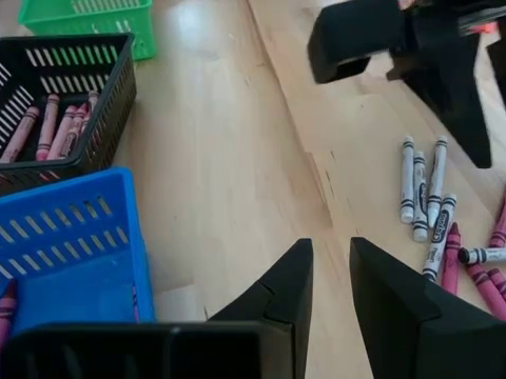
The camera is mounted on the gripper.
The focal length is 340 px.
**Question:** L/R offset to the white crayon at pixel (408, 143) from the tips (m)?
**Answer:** 0.074m right

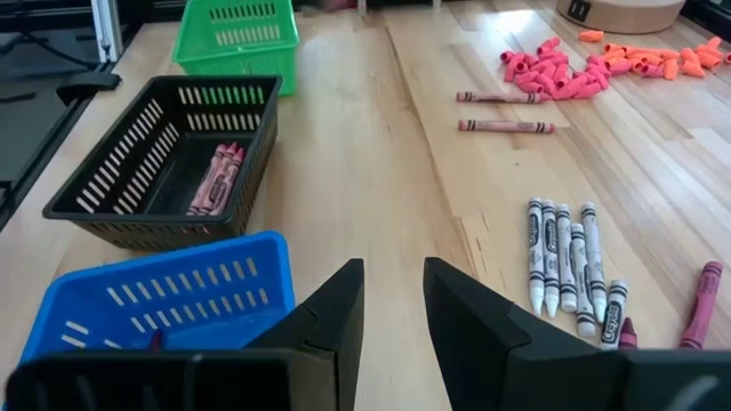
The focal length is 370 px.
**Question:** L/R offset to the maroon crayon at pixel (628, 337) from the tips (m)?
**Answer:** 0.134m right

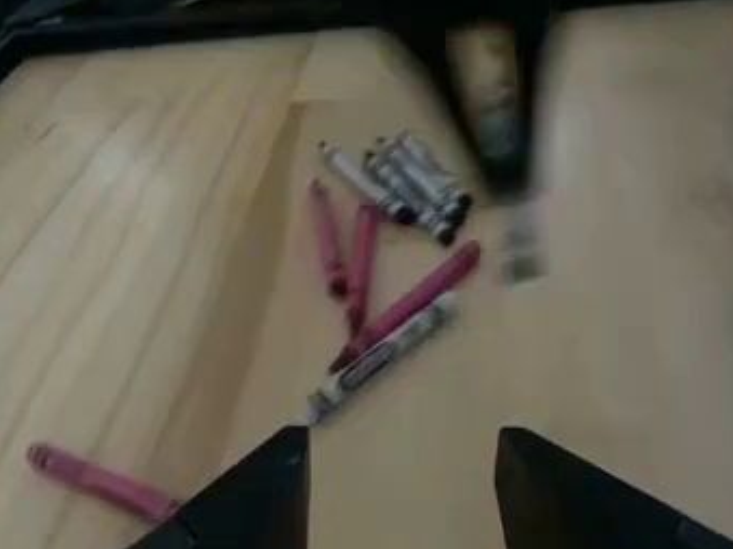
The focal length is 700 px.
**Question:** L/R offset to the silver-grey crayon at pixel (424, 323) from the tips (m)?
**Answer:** 0.020m right

